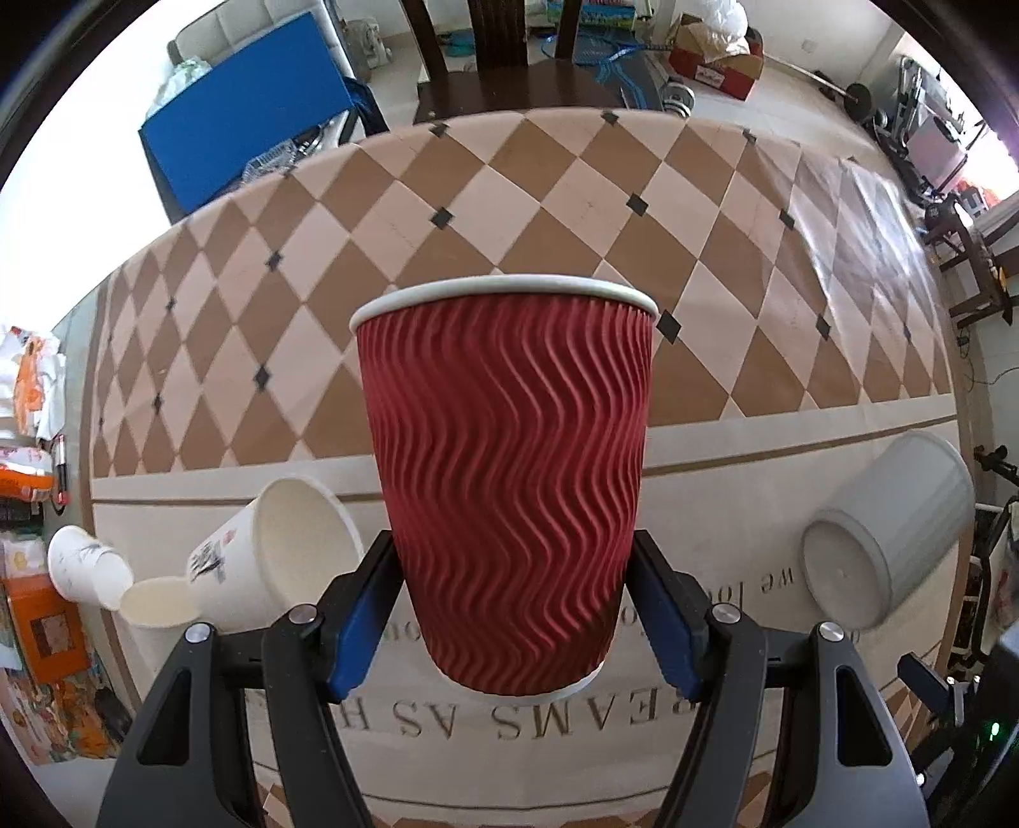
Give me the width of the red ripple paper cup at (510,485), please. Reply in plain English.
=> Side to side, the width of the red ripple paper cup at (510,485) is about 6.5 centimeters.
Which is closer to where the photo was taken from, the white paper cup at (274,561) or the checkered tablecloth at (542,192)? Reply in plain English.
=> In the comparison between the white paper cup at (274,561) and the checkered tablecloth, the closer to the camera is the white paper cup.
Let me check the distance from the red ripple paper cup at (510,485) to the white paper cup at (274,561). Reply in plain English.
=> Straight-line distance, the red ripple paper cup at (510,485) to the white paper cup at (274,561): 12.0 centimeters.
